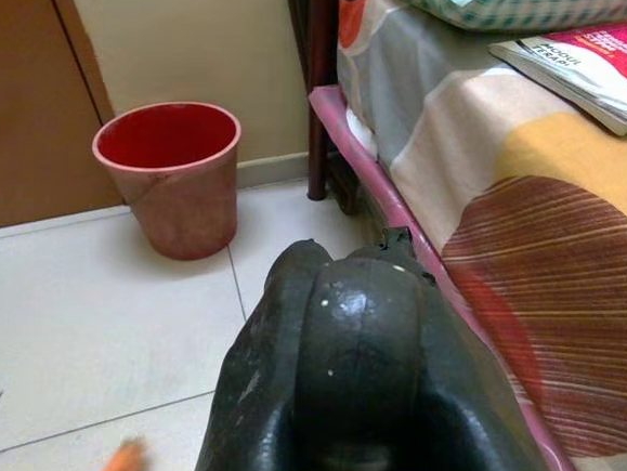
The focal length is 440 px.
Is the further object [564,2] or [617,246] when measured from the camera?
[564,2]

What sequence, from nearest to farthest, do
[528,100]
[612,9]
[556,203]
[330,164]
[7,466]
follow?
[556,203] → [528,100] → [612,9] → [7,466] → [330,164]

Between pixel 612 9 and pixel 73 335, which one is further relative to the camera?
pixel 73 335

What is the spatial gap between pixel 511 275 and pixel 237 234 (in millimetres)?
769

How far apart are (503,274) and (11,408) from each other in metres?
0.892

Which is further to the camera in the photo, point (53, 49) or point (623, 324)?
point (53, 49)

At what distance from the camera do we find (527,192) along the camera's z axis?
1.462ft

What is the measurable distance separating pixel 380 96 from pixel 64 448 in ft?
2.677

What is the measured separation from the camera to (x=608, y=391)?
381mm

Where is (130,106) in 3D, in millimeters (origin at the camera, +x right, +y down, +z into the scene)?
(-421, -298, 1012)

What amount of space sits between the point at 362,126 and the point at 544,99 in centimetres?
36.5

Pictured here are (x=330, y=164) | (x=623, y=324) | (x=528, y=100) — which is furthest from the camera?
(x=330, y=164)

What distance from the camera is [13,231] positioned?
1137mm

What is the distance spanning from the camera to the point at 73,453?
0.773 m

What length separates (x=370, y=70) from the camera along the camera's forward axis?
0.725 metres

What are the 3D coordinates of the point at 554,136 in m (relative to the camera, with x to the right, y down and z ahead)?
(0.241, -0.099, 0.439)

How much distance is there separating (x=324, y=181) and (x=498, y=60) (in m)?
0.683

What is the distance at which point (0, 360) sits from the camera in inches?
35.08

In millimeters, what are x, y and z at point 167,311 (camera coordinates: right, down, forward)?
(-319, 165, 966)

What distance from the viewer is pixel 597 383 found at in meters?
0.389

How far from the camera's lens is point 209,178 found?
2.971 feet

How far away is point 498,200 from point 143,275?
82.5 centimetres

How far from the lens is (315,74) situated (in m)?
0.942
